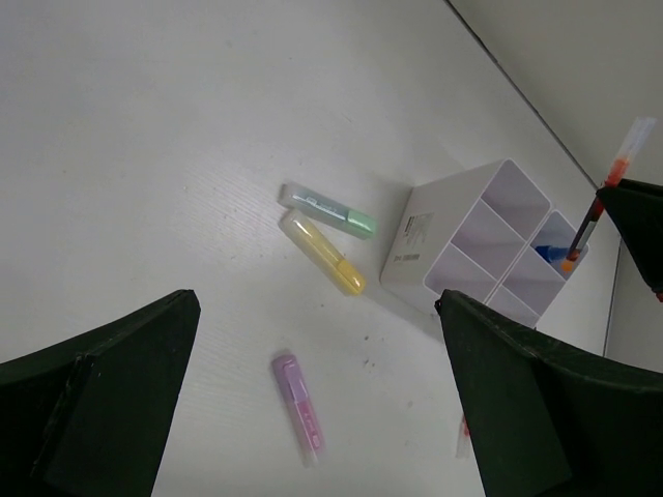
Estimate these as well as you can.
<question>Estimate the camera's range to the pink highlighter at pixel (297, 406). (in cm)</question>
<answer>39.9 cm</answer>
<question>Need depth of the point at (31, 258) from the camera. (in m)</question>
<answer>0.294 m</answer>
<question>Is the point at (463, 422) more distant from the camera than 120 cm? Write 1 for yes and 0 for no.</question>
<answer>0</answer>
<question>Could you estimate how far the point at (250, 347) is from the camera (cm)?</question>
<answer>38.4 cm</answer>
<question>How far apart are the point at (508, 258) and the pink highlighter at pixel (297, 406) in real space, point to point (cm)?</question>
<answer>28.4 cm</answer>
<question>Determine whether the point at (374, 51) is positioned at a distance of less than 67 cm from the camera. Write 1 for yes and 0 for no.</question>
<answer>1</answer>
